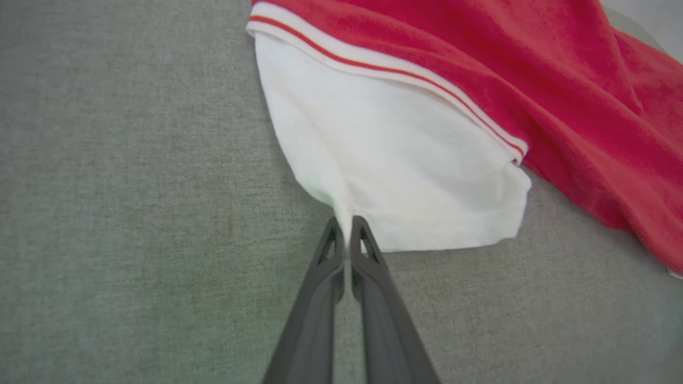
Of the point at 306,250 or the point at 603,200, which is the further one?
the point at 603,200

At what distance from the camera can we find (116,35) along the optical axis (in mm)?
115

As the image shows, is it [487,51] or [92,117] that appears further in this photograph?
[487,51]

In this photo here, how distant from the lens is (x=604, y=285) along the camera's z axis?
0.500 ft

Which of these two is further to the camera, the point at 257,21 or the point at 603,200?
the point at 603,200

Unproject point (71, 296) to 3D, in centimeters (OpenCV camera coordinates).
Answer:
(-8.6, 3.6, 7.9)

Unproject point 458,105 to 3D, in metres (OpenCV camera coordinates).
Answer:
(0.057, -0.038, 0.127)

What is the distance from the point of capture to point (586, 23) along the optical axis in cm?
18.2

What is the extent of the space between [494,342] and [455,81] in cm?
13.0

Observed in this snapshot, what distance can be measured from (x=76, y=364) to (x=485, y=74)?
0.655 ft

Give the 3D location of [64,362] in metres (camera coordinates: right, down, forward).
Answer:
(-0.087, 0.056, 0.076)

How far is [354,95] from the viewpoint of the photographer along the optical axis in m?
0.128

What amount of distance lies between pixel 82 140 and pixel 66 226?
0.033m

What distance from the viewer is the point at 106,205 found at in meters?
0.090

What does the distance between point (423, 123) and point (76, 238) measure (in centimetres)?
14.4

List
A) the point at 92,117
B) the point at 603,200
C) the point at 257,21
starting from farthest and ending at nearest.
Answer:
the point at 603,200 > the point at 257,21 > the point at 92,117

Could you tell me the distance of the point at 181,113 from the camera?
0.352 feet

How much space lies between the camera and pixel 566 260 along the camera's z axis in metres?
0.147

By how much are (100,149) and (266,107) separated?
0.064 meters

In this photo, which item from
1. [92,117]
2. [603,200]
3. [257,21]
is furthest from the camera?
[603,200]

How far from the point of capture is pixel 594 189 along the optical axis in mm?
146

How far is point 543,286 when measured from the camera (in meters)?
0.139
